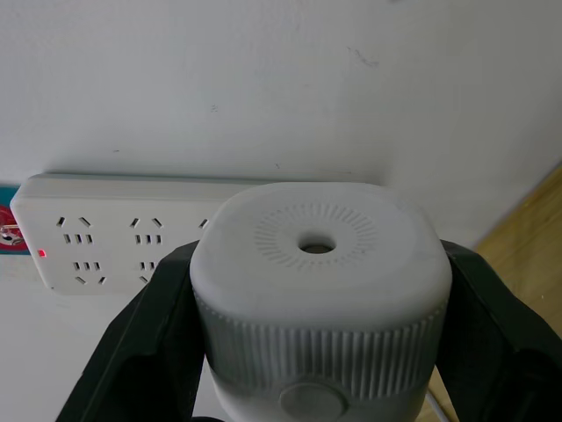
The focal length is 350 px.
Question: How far away from the viewer does the point at x=301, y=339 sit, in cm?
Answer: The point at x=301, y=339 sits 6.1 centimetres from the camera.

Question: The point at x=360, y=25 and the point at x=183, y=97: distance, in cm?
Answer: The estimated distance from the point at x=183, y=97 to the point at x=360, y=25 is 9.4 centimetres.

Question: Give the depth of the point at x=413, y=107 relative to the camera. (in cm)
Answer: The distance between the lens and the point at x=413, y=107 is 18.8 centimetres.

